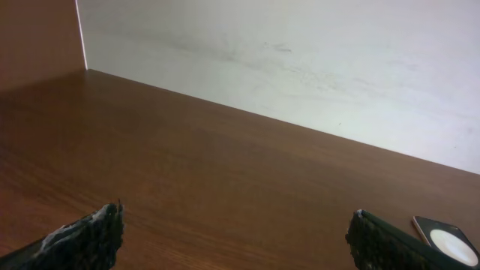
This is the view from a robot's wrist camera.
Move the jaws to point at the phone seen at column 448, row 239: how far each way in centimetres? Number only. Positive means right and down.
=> +31, +22
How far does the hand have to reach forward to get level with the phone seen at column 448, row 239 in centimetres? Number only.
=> 18
